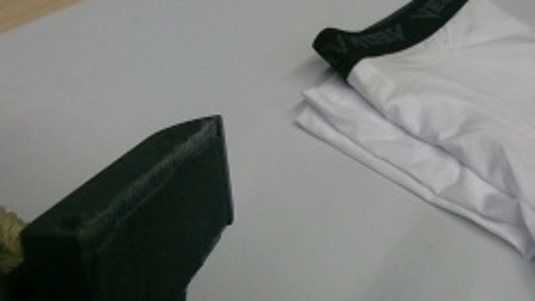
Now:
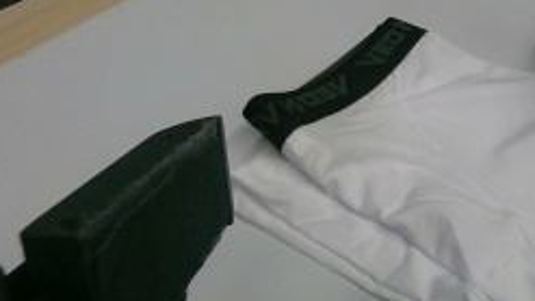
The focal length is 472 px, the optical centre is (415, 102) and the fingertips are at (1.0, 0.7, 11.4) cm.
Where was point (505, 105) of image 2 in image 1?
out of view
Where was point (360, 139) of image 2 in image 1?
[418, 75]
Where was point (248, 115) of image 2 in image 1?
[317, 46]
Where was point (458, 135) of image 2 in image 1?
[506, 81]
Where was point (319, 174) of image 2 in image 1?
[381, 100]
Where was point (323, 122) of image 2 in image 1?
[385, 57]
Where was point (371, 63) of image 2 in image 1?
[424, 17]
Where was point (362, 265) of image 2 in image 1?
[422, 179]
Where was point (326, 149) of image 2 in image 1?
[388, 79]
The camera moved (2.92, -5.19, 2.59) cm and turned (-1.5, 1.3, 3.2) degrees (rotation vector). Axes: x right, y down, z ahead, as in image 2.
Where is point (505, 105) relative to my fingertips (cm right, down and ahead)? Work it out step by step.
In image 1: out of view, so can't triangulate
Depth ≈ 36.1 cm
Right of the camera = (x - centre x) × depth / focal length = (505 - 415) × 36.1 / 472 = 6.9 cm
Down from the camera = (y - centre y) × depth / focal length = (105 - 102) × 36.1 / 472 = 0.2 cm
From the fingertips = (right, down, depth) - fingertips = (6.9, 0.2, 36.1) - (1.0, 0.7, 11.4) = (5.9, -0.5, 24.7) cm
Is that point where the fingertips would close? no
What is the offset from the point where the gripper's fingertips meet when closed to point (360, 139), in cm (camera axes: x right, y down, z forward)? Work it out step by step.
In image 1: (418, 75)
Lens distortion: small
Corrected for the turn = (418, 75) rotated by (1.5, -1.3, -3.2) degrees = (405, 63)
Shift in y = 63 - 139 = -76 px
Pixels from centre = 63 - 102 = -39 px
Depth = (focal length × move down - pixels from centre × move ahead) / shift = (472 × (-5.19) - (-39) × 2.59) / (-76) = (-2449.68 - (-101.01)) / (-76) = -2348.67 / (-76) = 30.9 cm
Right of the camera = (x - centre x) × depth / focal length = (360 - 415) × 30.9 / 472 = -3.6 cm
Down from the camera = (y - centre y) × depth / focal length = (139 - 102) × 30.9 / 472 = 2.4 cm
From the fingertips = (right, down, depth) - fingertips = (-3.6, 2.4, 30.9) - (1.0, 0.7, 11.4) = (-4.6, 1.7, 19.5) cm
Is that point where the fingertips would close? no
